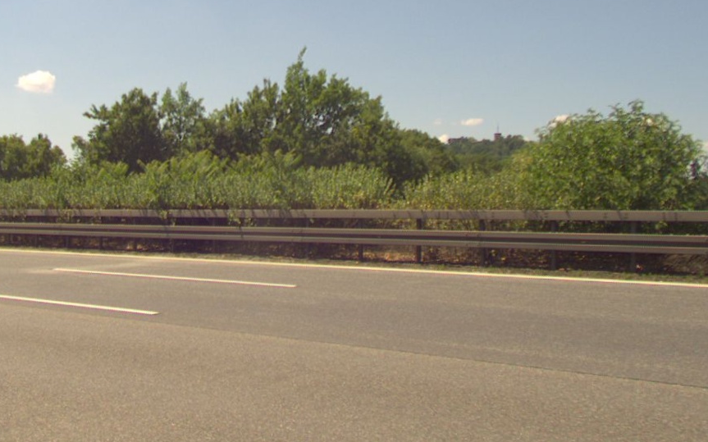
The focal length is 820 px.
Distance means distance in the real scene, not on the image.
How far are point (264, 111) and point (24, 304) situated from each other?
34726 millimetres

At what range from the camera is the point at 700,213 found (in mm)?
15278

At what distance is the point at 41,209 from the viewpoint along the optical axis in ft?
75.5

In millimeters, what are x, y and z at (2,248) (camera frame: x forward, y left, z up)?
(23791, 10798, -876)

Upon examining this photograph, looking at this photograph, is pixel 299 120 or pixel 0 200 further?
pixel 299 120

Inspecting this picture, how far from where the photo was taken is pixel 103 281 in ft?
46.6

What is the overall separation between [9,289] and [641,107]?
12.5 m

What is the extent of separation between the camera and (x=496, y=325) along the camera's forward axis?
9686mm

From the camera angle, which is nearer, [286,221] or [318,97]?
[286,221]

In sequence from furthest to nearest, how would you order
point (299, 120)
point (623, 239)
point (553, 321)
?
point (299, 120) > point (623, 239) > point (553, 321)

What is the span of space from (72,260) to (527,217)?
10.4 metres

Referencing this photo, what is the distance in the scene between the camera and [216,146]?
4709 cm

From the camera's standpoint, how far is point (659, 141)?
17037 mm

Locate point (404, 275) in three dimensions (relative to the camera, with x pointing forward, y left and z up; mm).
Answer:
(15771, -879, -976)

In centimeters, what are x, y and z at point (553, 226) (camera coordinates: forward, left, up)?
(1659, -362, -8)

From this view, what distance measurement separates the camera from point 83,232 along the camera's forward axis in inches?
862

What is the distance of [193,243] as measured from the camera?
2147 centimetres

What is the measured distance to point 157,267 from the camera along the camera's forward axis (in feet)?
56.3

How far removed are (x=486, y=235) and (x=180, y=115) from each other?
3564cm

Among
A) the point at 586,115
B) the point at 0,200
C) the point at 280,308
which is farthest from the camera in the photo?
the point at 0,200

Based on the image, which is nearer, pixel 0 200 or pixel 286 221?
pixel 286 221

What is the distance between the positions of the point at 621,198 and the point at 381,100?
29.0 meters

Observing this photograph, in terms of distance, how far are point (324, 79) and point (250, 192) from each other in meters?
26.4
